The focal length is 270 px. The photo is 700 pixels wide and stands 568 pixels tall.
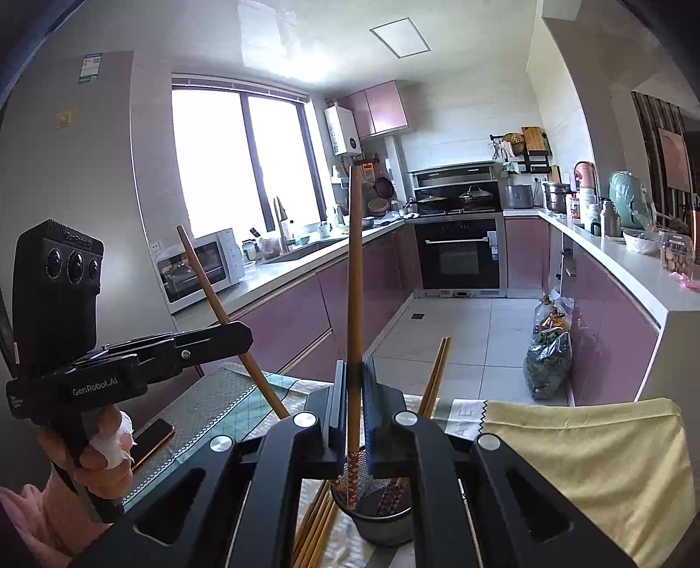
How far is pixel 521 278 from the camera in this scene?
2048 mm

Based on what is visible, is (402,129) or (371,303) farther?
(402,129)

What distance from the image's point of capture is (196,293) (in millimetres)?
956

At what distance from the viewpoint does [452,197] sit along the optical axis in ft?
7.589

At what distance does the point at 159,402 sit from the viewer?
0.565m

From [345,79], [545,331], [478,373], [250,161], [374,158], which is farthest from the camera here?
[374,158]

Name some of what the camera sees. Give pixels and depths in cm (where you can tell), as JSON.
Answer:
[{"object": "dark phone", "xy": [151, 441], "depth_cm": 36.6}, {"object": "black mesh cup", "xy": [385, 520]}, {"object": "yellow cloth", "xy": [591, 459]}]

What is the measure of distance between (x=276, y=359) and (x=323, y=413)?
42.19 inches

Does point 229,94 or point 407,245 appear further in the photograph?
point 407,245

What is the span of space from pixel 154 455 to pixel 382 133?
2.988m

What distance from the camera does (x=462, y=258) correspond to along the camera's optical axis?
2.268 metres

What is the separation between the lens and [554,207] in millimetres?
1470

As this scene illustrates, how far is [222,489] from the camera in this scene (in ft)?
0.167

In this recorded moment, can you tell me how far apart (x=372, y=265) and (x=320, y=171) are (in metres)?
1.199

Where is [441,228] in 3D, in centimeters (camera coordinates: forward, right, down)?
(224.6, 80.1, -65.9)

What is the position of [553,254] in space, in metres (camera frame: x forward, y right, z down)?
(1.512, 1.456, -0.349)

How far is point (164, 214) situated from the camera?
3.699ft

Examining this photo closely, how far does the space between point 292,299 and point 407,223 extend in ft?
5.177
